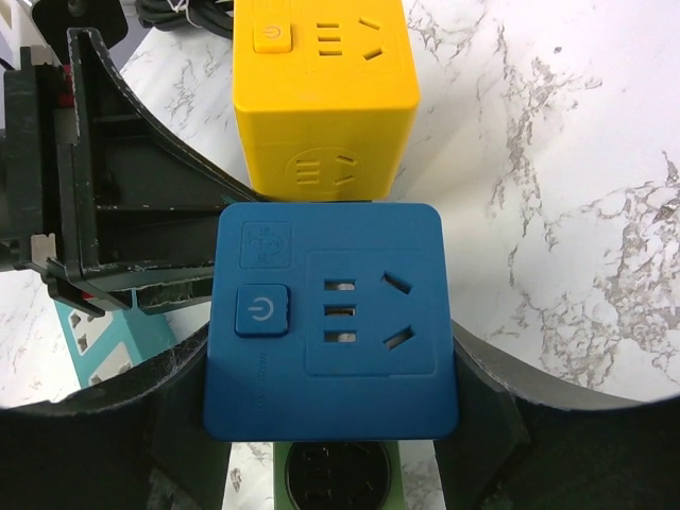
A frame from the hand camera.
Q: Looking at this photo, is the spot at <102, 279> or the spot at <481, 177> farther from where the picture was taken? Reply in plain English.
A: It would be the spot at <481, 177>.
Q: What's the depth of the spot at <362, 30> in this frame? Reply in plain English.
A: The depth is 13.8 cm.
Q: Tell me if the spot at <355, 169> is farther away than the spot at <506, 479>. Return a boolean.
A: true
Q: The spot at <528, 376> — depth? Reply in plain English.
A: Looks like 8.3 cm.
